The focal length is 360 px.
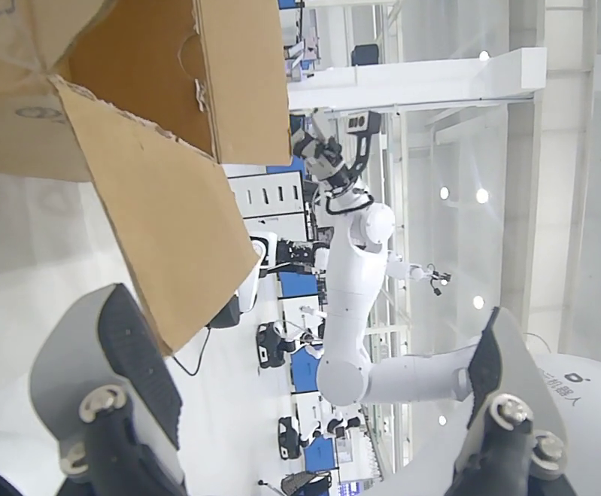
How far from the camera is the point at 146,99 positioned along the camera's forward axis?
41.2 centimetres

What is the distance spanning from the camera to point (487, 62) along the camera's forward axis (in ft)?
16.522

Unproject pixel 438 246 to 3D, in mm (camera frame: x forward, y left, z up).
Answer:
(6548, -2541, 27)

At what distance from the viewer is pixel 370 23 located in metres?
5.964

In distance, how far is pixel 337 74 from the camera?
5446 millimetres

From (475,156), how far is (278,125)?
607.6 cm

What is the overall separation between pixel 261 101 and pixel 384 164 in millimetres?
6582

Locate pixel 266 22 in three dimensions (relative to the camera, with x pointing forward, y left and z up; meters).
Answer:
(0.475, 0.042, 0.279)

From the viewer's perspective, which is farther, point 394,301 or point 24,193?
point 394,301

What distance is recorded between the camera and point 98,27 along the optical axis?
403 millimetres

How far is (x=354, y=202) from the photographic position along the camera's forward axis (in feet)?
2.165

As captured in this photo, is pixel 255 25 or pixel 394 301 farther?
pixel 394 301

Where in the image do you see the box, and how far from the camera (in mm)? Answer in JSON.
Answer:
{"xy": [163, 84], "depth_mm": 410}

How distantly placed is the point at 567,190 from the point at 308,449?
5509 millimetres

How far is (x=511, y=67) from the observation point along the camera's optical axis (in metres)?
4.747

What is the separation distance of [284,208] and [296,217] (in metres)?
0.136

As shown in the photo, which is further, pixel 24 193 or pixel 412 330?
pixel 412 330

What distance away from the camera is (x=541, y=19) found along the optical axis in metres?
4.364
